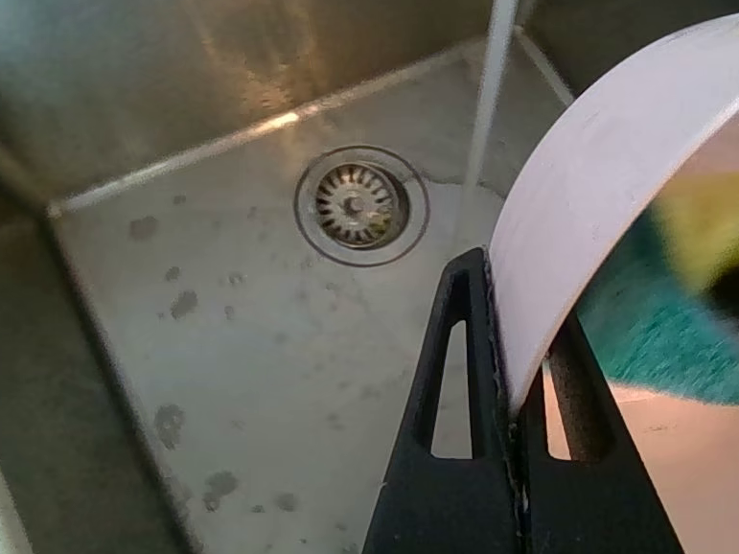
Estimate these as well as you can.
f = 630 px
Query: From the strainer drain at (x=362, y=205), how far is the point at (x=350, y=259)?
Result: 5 cm.
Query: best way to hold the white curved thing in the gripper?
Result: Pinch it by the rim, gently
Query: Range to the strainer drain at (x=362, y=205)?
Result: 56 cm.
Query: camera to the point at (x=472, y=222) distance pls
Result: 57 cm.
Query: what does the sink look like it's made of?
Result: Metal, likely stainless steel
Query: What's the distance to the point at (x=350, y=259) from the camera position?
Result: 55 cm.
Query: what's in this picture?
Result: A black gripper holds the rim of a white curved object with a green and yellow item inside it, over a sink with water running.
